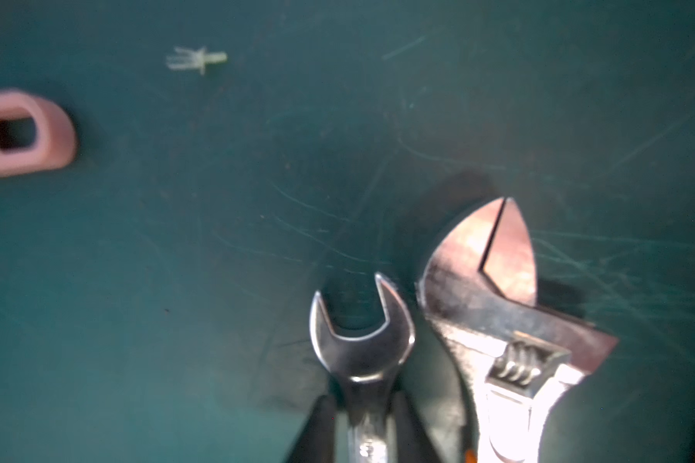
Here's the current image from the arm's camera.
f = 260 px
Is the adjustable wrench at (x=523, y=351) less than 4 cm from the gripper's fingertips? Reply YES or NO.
NO.
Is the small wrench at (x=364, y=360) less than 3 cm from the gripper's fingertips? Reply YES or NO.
YES.
